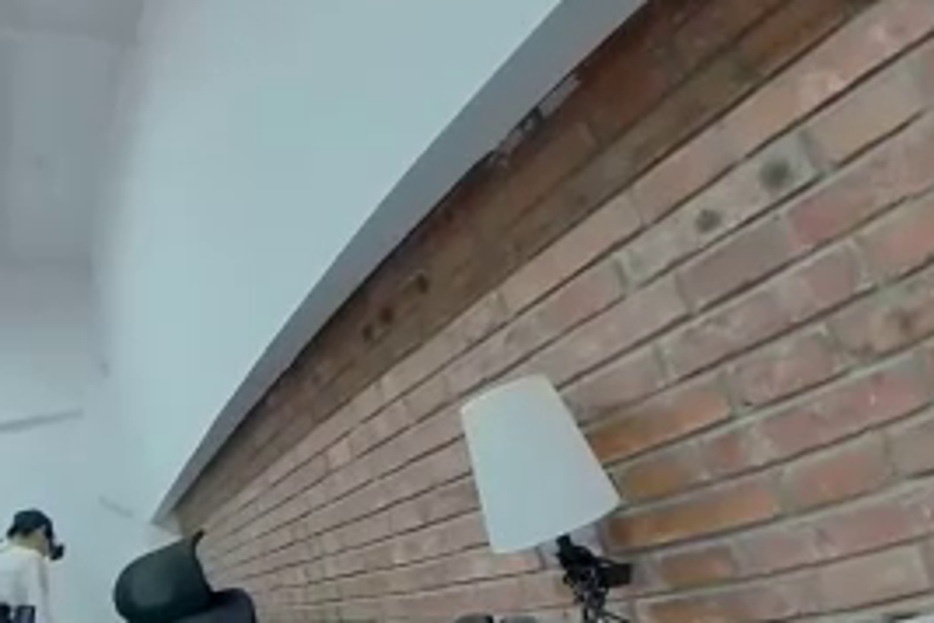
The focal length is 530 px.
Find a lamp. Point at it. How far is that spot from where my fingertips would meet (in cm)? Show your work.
Where the fingertips would meet: pixel (455, 615), depth ~ 10.7 cm
Lamp: pixel (536, 474), depth ~ 55.7 cm
Forward = object depth - fingertip depth = 55.7 - 10.7 = 45.0 cm
Right of the fingertips ~ 5.9 cm
Down from the fingertips ~ 6.3 cm
Straight-line distance = sqrt(forward**2 + right**2 + down**2) = sqrt(45.0**2 + 5.9**2 + 6.3**2) = 45.8 cm
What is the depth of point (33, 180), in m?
2.31
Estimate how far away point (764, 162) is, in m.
0.48
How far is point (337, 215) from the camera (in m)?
0.78
